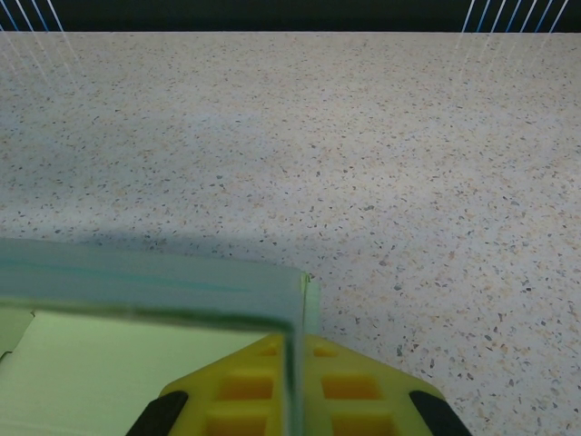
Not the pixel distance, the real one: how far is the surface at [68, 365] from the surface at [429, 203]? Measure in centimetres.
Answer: 23.5
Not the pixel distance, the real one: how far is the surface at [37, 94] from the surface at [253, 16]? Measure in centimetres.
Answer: 25.5
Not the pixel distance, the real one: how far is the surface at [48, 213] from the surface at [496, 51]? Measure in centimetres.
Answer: 45.9
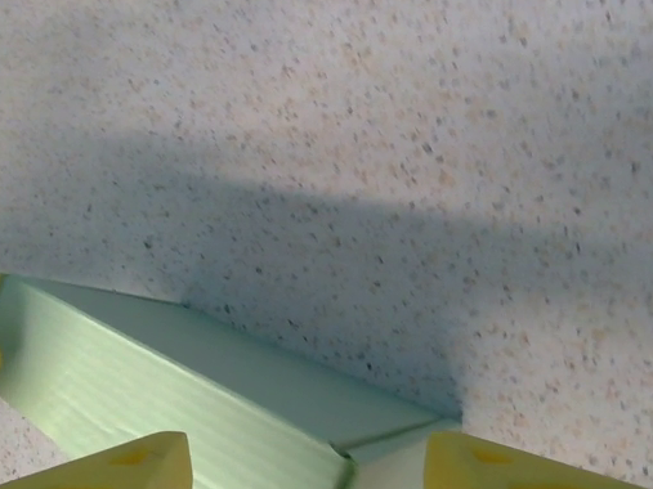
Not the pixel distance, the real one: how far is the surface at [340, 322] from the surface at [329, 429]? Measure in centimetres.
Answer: 10.3
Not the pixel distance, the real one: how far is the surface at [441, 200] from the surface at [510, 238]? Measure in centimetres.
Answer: 3.3
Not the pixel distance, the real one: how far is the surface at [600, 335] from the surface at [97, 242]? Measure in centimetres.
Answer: 27.7
